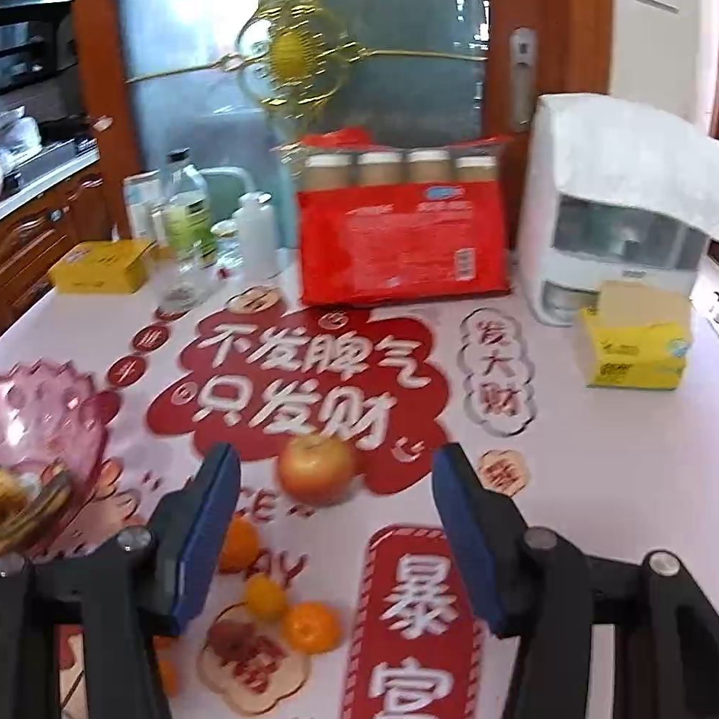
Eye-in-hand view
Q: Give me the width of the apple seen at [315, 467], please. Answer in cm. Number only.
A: 6.1
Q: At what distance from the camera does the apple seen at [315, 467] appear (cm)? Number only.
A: 33.7
